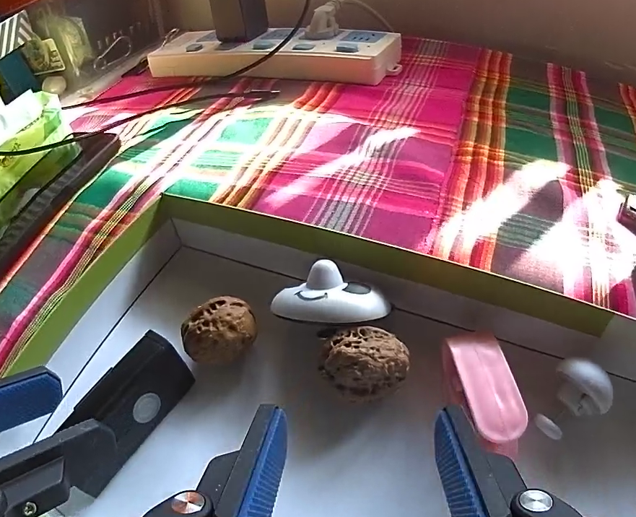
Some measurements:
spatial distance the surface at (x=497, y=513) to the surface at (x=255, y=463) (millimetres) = 52
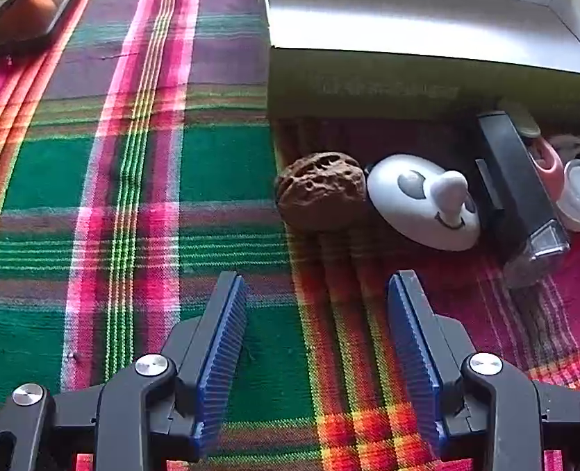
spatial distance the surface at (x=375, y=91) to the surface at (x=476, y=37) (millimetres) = 118
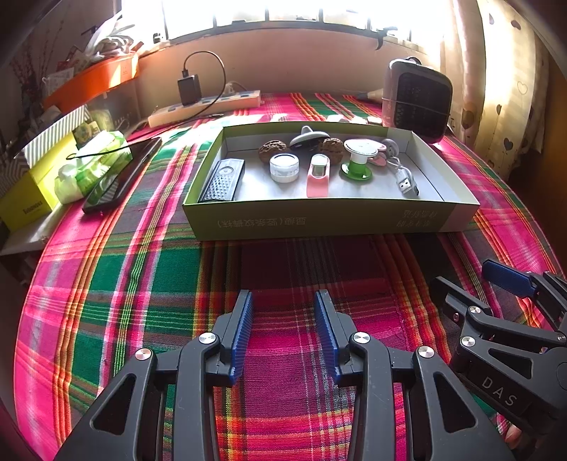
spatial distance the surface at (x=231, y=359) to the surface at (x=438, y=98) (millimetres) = 389
